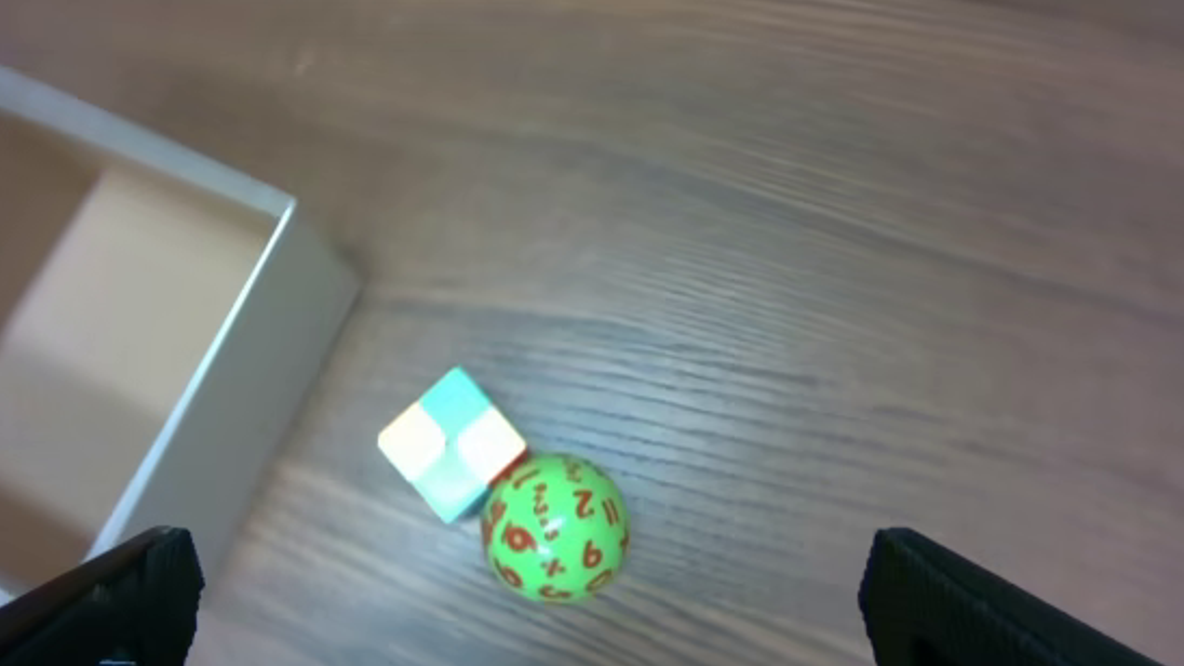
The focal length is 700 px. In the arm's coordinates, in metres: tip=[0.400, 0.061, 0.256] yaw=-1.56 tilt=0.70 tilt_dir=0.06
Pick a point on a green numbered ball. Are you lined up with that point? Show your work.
Green numbered ball: at (554, 520)
Where the gripper would land if lowered vertically: (543, 529)
Gap right in the image ≈ 0.005 m
Gap up in the image ≈ 0.004 m
Image right, in the arm's axes = (cos(yaw), sin(yaw)) = (cos(-1.56), sin(-1.56)) = (0.011, -1.000)
Image up, in the arm's axes = (-sin(yaw), cos(yaw)) = (1.000, 0.011)
Move = gap right · image right + gap up · image up = 0.005 · (0.011, -1.000) + 0.004 · (1.000, 0.011) = (0.004, -0.005) m
Goal = tip + move = (0.400, 0.061) + (0.004, -0.005) = (0.404, 0.056) m
Length of the move = √(0.004² + (-0.005)²) = 0.006 m
Lined up (within 0.02 m)? 0.006 < 0.02, so yes
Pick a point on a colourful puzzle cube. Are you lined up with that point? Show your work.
Colourful puzzle cube: at (452, 444)
Where the gripper would land if lowered vertically: (543, 529)
Gap right in the image ≈ -0.041 m
Gap up in the image ≈ 0.036 m
Image right, in the arm's axes = (cos(yaw), sin(yaw)) = (cos(-1.56), sin(-1.56)) = (0.011, -1.000)
Image up, in the arm's axes = (-sin(yaw), cos(yaw)) = (1.000, 0.011)
Move = gap right · image right + gap up · image up = -0.041 · (0.011, -1.000) + 0.036 · (1.000, 0.011) = (0.036, 0.041) m
Goal = tip + move = (0.400, 0.061) + (0.036, 0.041) = (0.436, 0.102) m
Length of the move = √(0.036² + 0.041²) = 0.055 m
Lined up (within 0.02 m)? 0.055 ≥ 0.02, so no
